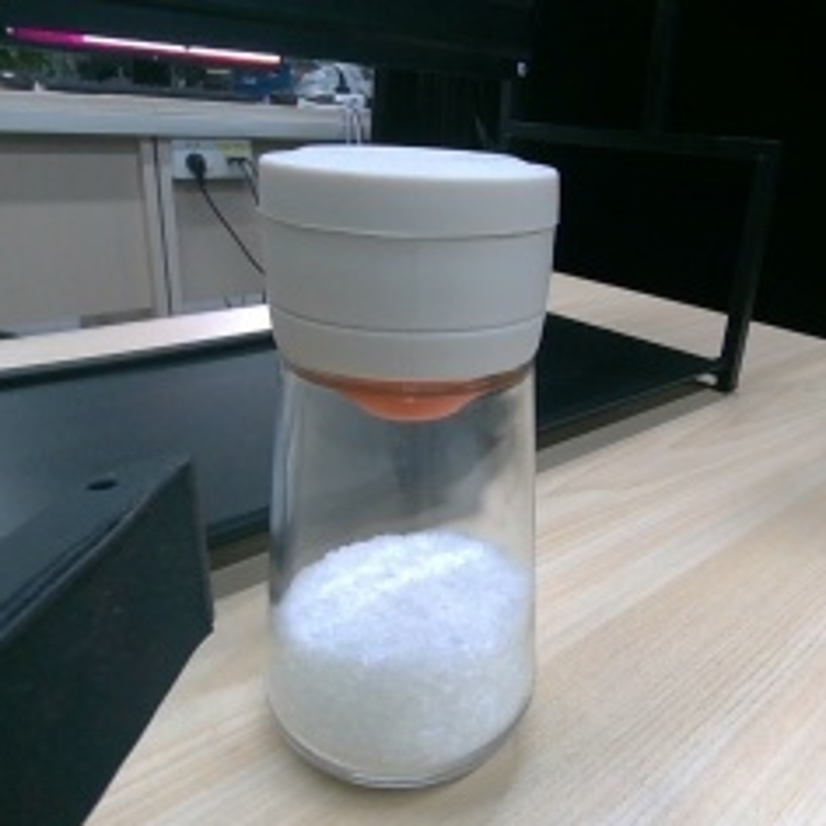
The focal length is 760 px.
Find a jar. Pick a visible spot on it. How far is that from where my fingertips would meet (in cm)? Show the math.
Where the fingertips would meet: pixel (576, 471), depth ≈ 11.4 cm
Jar: pixel (404, 229), depth ≈ 12.9 cm
Forward = object depth - fingertip depth = 12.9 - 11.4 = 1.5 cm
Right of the fingertips ≈ -2.8 cm
Down from the fingertips ≈ -4.0 cm
Total distance = √(forward² + right² + down²) = √(1.5² + (-2.8)² + (-4.0)²) = 5.1 cm
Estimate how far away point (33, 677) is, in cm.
6.0
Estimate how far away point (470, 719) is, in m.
0.167
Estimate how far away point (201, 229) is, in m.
1.532
